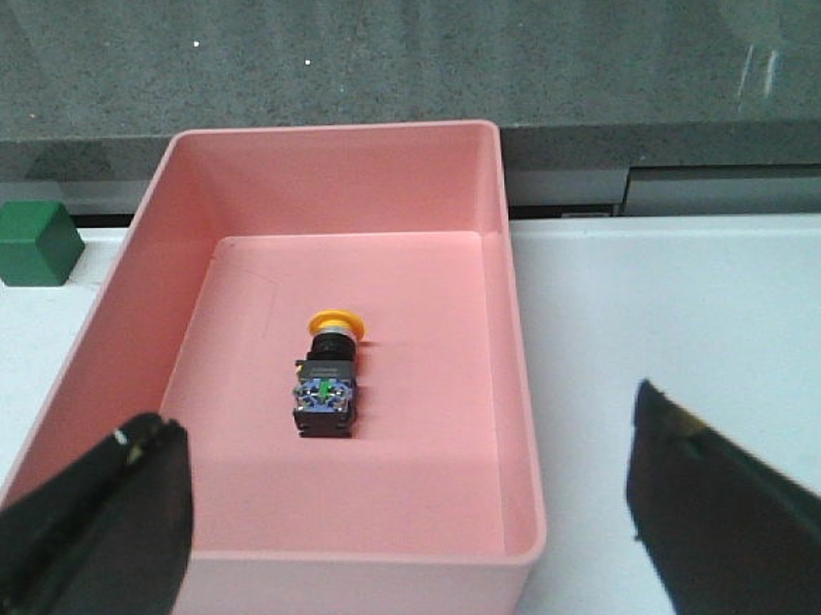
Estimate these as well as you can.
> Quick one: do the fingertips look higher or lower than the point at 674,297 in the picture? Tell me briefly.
The fingertips are lower in the picture.
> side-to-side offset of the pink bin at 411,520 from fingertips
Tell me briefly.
Best guess: 0.8cm right.
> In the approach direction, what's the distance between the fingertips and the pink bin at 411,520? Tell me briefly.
Roughly 21.6cm.
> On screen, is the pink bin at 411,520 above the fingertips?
No.
